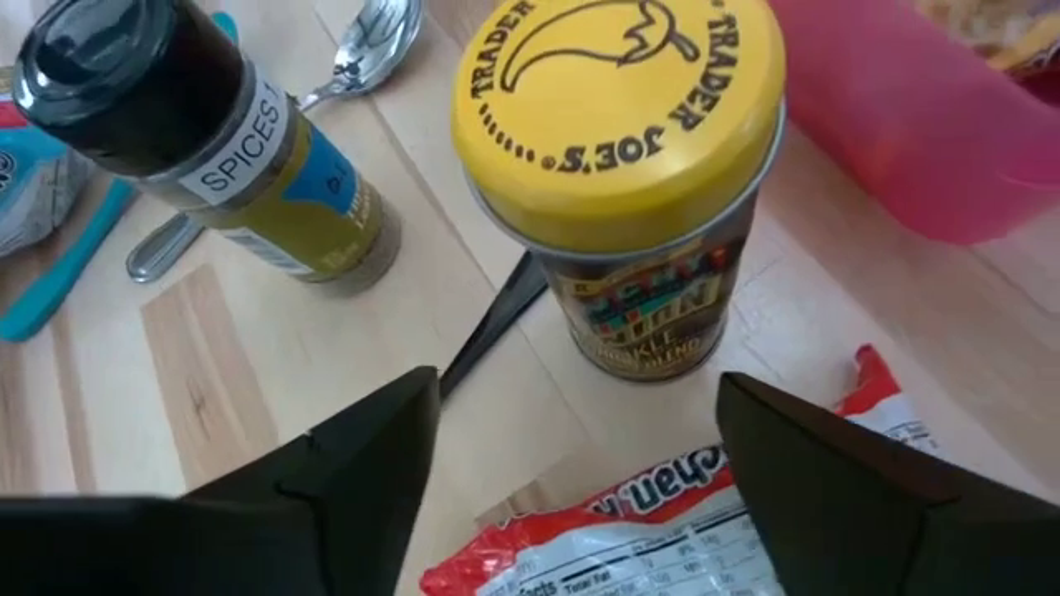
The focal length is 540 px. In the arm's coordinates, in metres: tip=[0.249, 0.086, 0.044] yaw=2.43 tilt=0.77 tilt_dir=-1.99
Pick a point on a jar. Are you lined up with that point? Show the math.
Jar: pixel (638, 197)
Spot straight below the gripper: (619, 431)
Offset right in the picture ≈ 0.017 m
Offset up in the picture ≈ 0.014 m
Picture right, in the arm's axes = (cos(yaw), sin(yaw)) = (cos(2.43), sin(2.43)) = (-0.757, 0.653)
Picture up, in the arm's axes = (-sin(yaw), cos(yaw)) = (-0.653, -0.757)
Move = offset right × picture right + offset up × picture up = 0.017 × (-0.757, 0.653) + 0.014 × (-0.653, -0.757) = (-0.022, 0.001) m
Target = tip + move = (0.249, 0.086) + (-0.022, 0.001) = (0.227, 0.087) m
Length of the move = √((-0.022)² + 0.001²) = 0.022 m
Lined up (within 0.02 m)? 0.022 ≥ 0.02, so no
